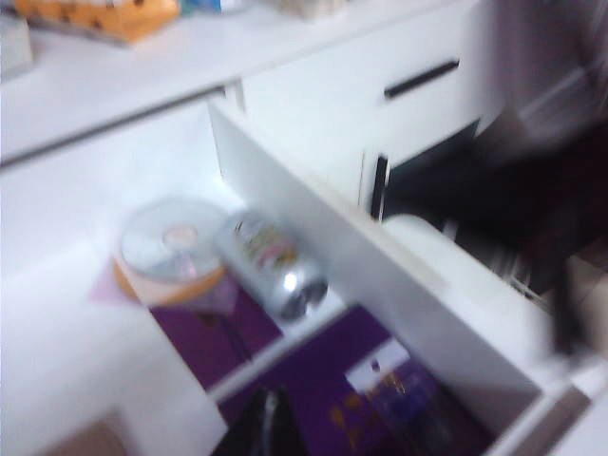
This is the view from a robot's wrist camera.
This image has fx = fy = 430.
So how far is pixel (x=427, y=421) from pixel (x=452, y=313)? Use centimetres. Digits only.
8.9
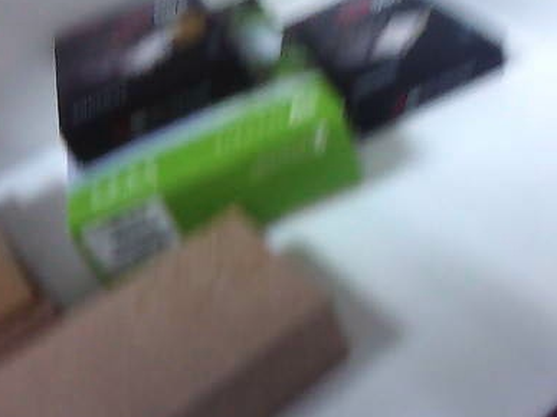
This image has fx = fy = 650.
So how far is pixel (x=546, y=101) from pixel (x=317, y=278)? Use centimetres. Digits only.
15.5
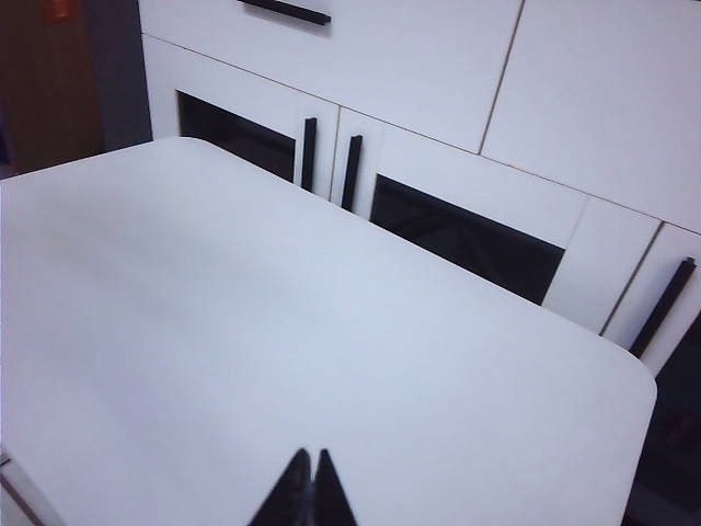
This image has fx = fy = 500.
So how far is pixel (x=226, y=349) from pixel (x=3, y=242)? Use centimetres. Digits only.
27.4
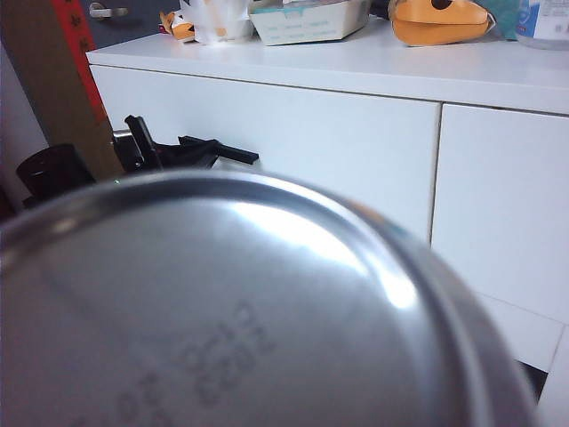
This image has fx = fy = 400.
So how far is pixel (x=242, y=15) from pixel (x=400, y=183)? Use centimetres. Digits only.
32.1
